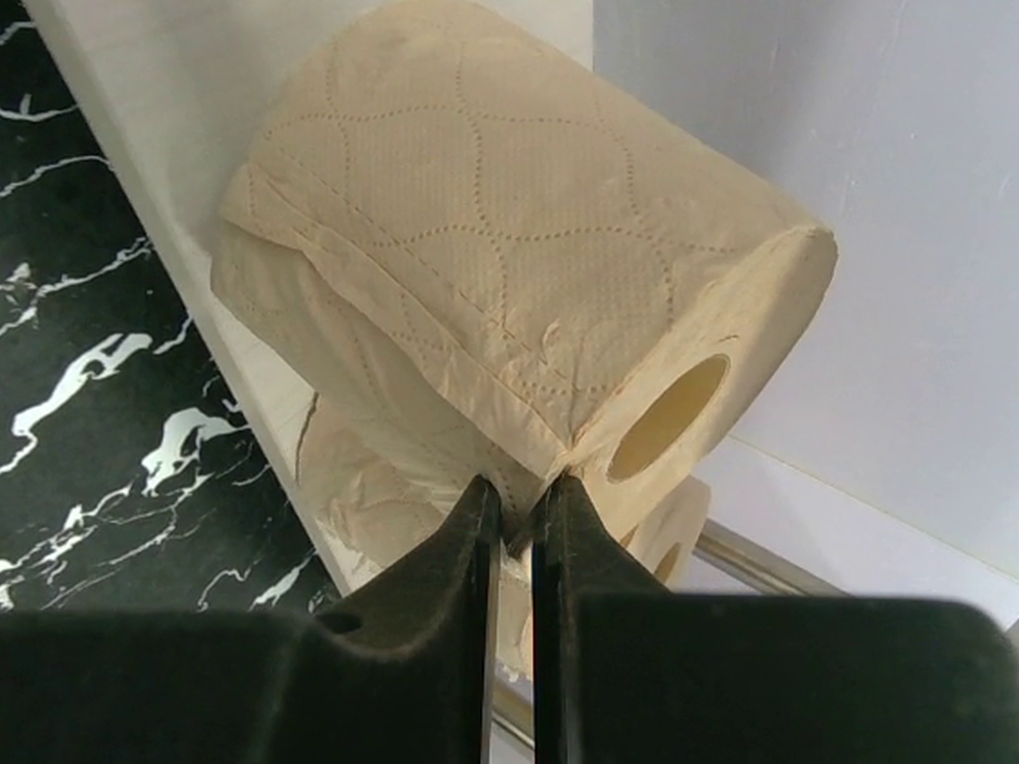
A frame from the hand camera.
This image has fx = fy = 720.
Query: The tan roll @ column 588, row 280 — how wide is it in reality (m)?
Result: 0.088 m
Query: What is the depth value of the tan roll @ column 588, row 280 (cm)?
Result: 12.0 cm
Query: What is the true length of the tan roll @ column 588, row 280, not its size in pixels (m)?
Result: 0.134 m
